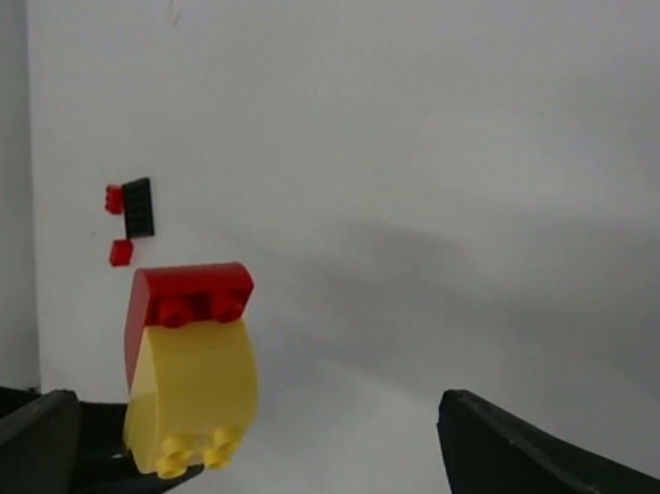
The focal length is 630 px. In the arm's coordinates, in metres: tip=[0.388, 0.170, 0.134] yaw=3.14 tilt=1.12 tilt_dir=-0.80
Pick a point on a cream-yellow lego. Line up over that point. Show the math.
Cream-yellow lego: at (191, 404)
Spot straight below the gripper: (578, 335)
Error right in the picture ≈ -0.041 m
Error up in the picture ≈ -0.011 m
Picture right, in the arm's axes = (cos(yaw), sin(yaw)) = (cos(3.14), sin(3.14)) = (-1.000, 0.002)
Picture up, in the arm's axes = (-sin(yaw), cos(yaw)) = (-0.002, -1.000)
Move = error right × picture right + error up × picture up = -0.041 × (-1.000, 0.002) + (-0.011) × (-0.002, -1.000) = (0.041, 0.011) m
New position = tip + move = (0.388, 0.170) + (0.041, 0.011) = (0.429, 0.181) m
Distance to move = √(0.041² + 0.011²) = 0.042 m
Lined up before moving (within 0.02 m)? 0.042 ≥ 0.02, so no
